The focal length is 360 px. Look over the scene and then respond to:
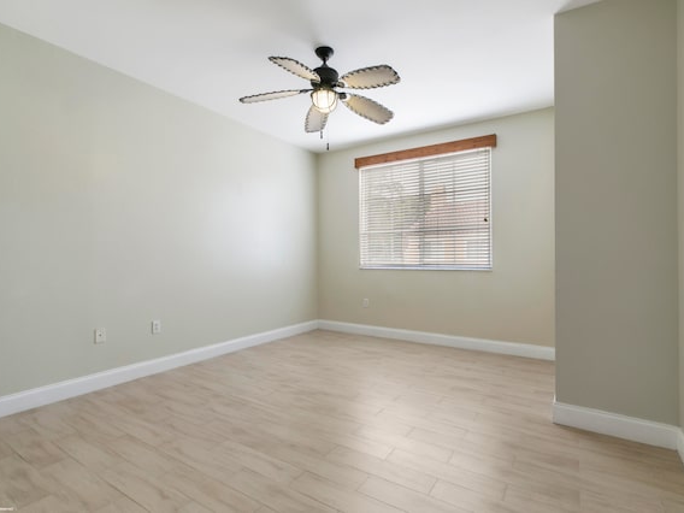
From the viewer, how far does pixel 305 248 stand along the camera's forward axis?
531 cm

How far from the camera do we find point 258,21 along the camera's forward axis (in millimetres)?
2434

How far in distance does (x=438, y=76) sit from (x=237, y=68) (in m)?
1.72

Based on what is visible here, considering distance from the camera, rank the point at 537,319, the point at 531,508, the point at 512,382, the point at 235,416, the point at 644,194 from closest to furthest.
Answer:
the point at 531,508
the point at 644,194
the point at 235,416
the point at 512,382
the point at 537,319

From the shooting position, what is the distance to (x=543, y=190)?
3.83 meters

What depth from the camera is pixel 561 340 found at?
2.28m

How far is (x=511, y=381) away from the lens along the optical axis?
3127mm

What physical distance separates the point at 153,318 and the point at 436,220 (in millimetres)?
3330

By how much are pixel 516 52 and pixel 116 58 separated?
3152 mm

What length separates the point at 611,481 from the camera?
1.73 m

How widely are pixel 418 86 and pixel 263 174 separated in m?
2.21

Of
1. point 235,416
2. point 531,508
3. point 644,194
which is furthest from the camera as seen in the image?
point 235,416

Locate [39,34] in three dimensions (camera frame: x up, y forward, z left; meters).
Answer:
(1.59, 2.63, 2.16)

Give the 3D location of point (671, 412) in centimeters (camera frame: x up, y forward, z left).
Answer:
(-88, 200, -185)

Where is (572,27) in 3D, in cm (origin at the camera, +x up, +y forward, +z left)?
(146, 228, -147)

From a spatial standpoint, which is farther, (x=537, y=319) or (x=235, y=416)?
(x=537, y=319)

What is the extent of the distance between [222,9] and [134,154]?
161cm

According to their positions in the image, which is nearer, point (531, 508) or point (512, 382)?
point (531, 508)

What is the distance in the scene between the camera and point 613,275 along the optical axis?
7.01 ft

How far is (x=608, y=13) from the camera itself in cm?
218

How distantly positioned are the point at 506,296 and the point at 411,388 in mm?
1767

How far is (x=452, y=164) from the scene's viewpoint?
442 cm

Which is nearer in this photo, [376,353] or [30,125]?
[30,125]
